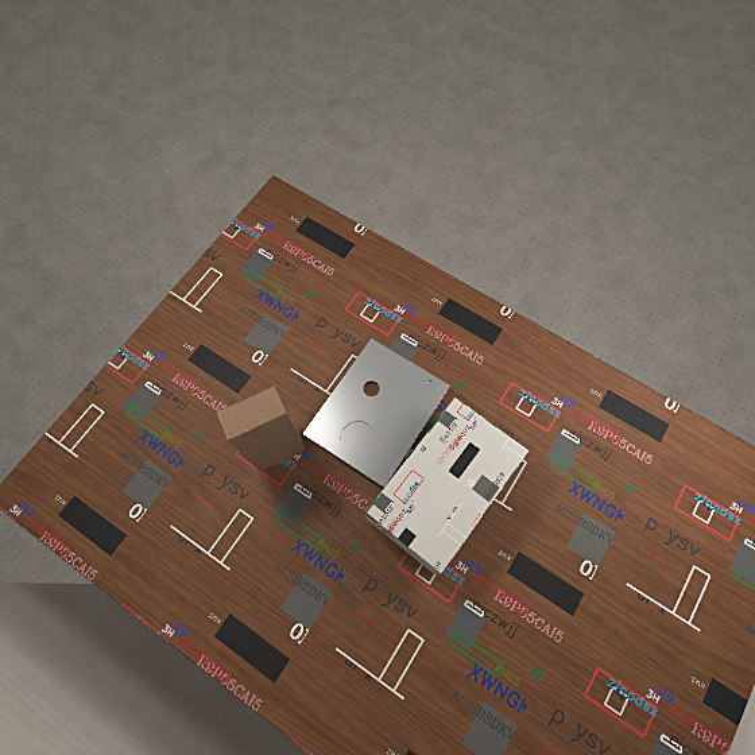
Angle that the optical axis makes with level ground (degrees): 70
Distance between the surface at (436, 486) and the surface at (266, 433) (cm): 20.9
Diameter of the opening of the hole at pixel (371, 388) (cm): 2.3
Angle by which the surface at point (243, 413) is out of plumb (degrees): 90
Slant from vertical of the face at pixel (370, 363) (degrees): 90
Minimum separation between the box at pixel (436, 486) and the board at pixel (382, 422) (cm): 0.6
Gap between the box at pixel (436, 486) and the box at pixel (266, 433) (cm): 12.1
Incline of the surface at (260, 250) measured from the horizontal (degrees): 0
